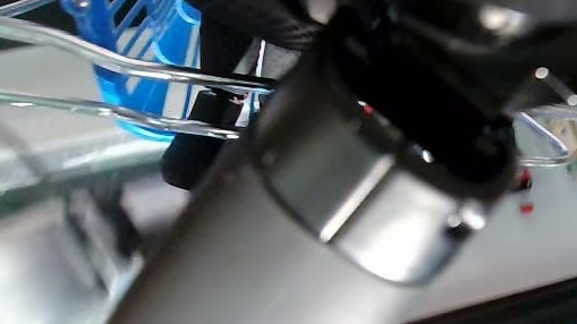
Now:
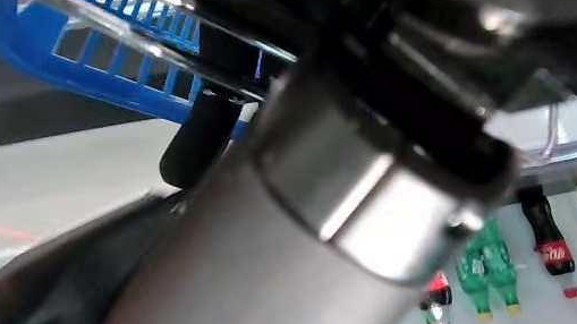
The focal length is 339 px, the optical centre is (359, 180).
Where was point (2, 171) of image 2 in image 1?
out of view
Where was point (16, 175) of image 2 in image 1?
out of view
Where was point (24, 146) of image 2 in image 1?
out of view
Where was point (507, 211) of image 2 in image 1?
hidden
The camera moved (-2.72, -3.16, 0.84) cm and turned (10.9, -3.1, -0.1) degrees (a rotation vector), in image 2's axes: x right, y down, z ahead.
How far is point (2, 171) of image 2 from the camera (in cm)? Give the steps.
Same point in image 1: out of view, so can't triangulate
Estimated depth: about 79.6 cm
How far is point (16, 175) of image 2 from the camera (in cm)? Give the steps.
Same point in image 1: out of view, so can't triangulate
Estimated depth: about 79.1 cm
